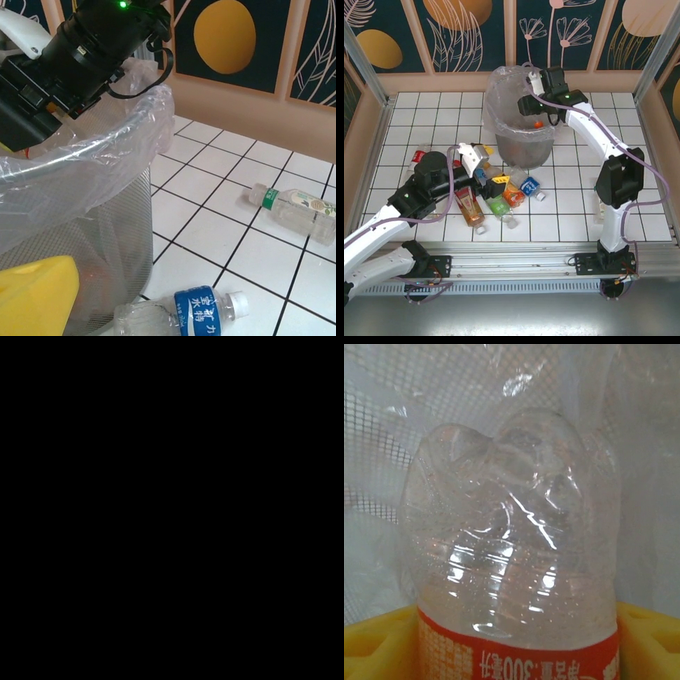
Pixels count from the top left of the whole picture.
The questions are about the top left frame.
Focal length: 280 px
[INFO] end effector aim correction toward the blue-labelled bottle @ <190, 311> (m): 0.024 to the left, 0.212 down
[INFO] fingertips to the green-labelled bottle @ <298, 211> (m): 0.415
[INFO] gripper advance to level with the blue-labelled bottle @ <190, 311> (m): 0.140
